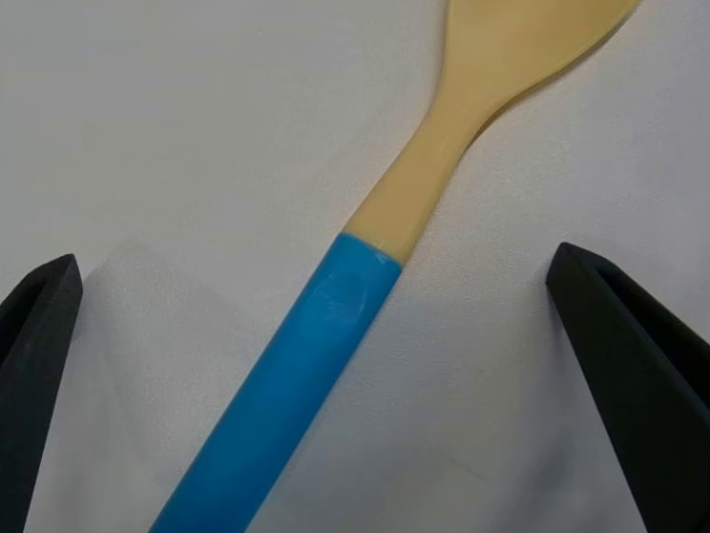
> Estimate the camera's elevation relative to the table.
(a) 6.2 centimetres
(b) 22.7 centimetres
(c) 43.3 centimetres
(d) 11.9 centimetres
(d) 11.9 centimetres
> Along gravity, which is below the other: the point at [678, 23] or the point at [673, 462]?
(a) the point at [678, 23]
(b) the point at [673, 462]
(a) the point at [678, 23]
